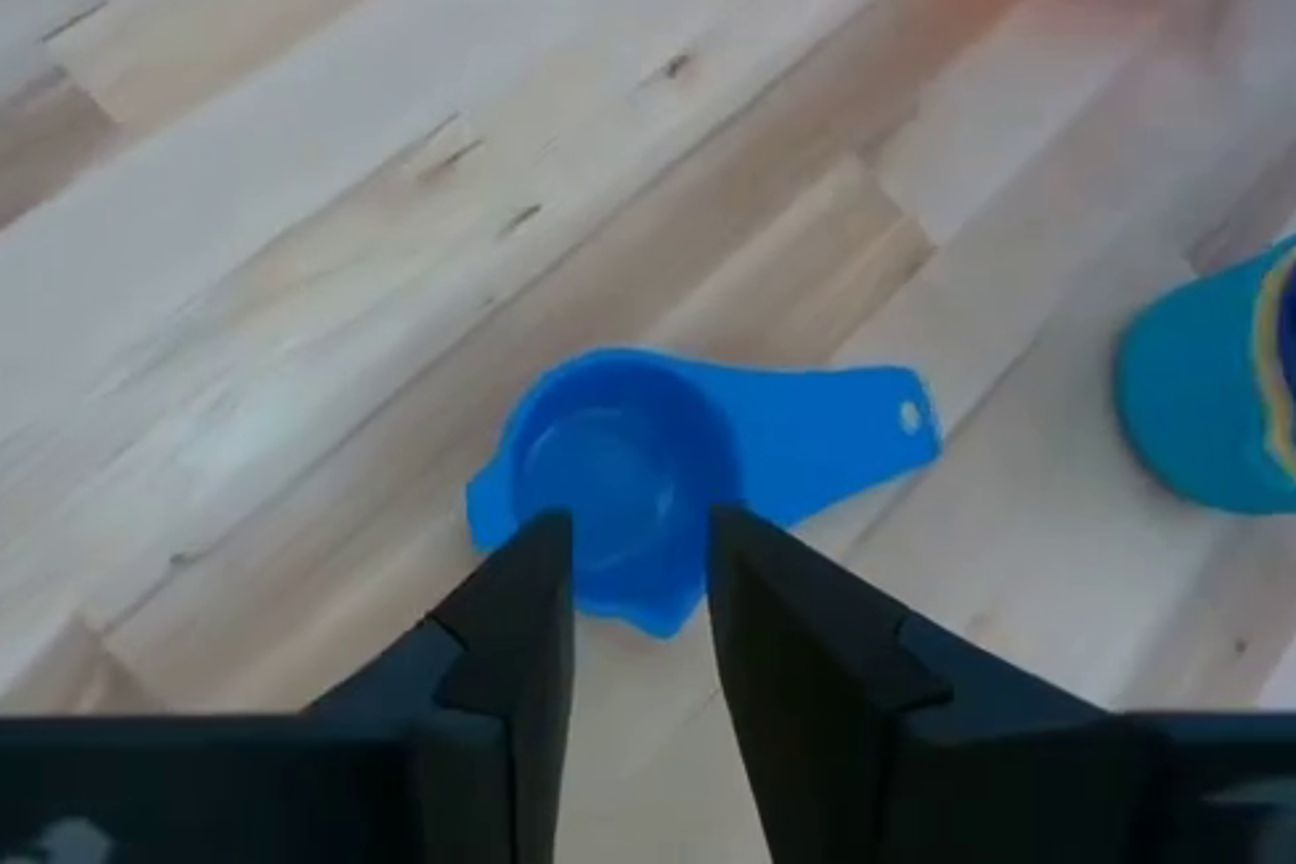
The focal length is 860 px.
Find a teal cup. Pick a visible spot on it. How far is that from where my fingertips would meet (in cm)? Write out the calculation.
Where the fingertips would meet: pixel (638, 545), depth ≈ 11.0 cm
Teal cup: pixel (1260, 356), depth ≈ 24.1 cm
Ahead = object depth - fingertip depth = 24.1 - 11.0 = 13.1 cm
Right of the fingertips ≈ 18.9 cm
Down from the fingertips ≈ -3.0 cm
Straight-line distance = sqrt(ahead^2 + right^2 + down^2) = sqrt(13.1^2 + 18.9^2 + (-3.0)^2) = 23.2 cm
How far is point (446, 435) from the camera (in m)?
0.237
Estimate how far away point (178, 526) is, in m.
0.216
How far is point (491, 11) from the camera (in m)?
0.270
